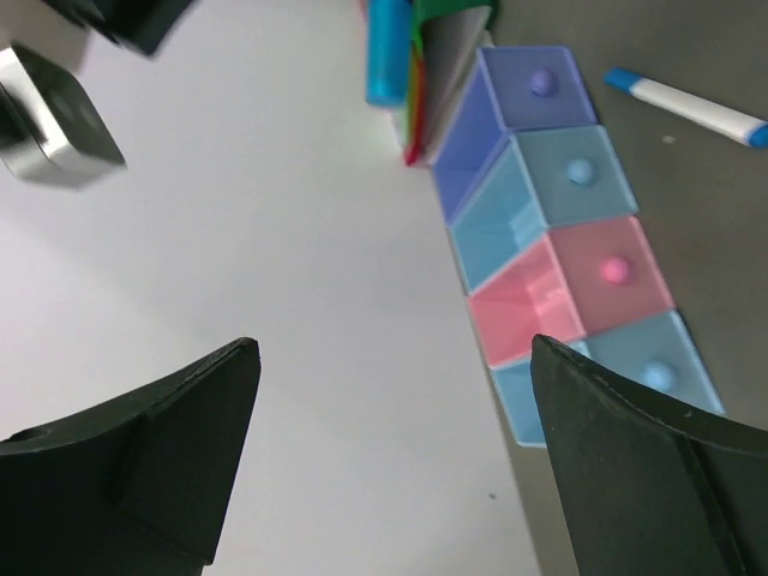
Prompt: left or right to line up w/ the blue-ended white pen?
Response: right

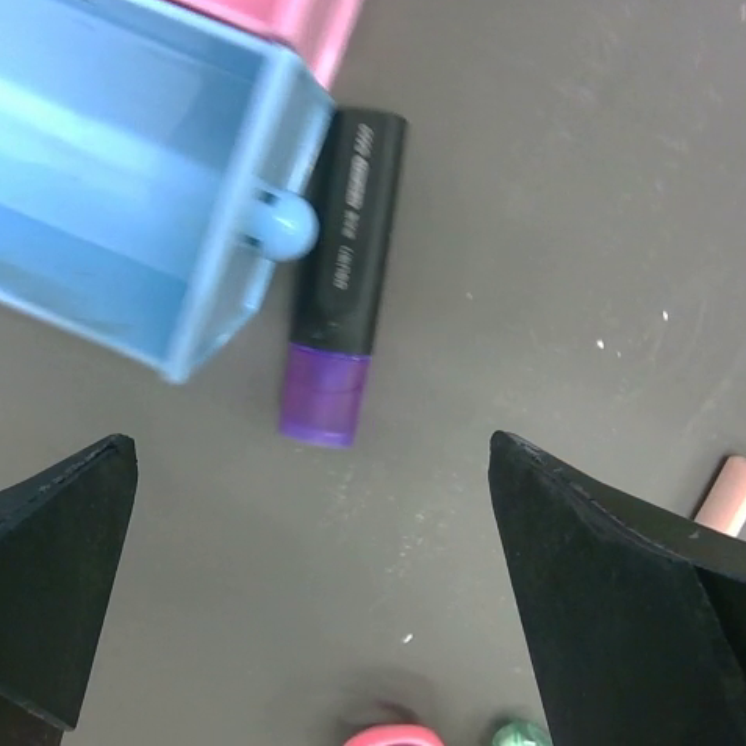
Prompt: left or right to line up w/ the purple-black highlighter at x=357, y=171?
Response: right

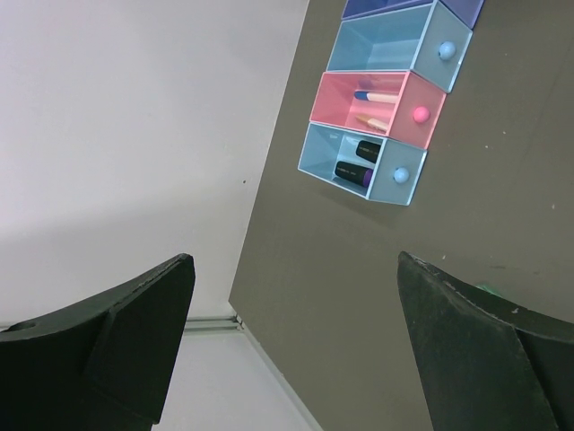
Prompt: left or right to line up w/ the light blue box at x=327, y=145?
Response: right

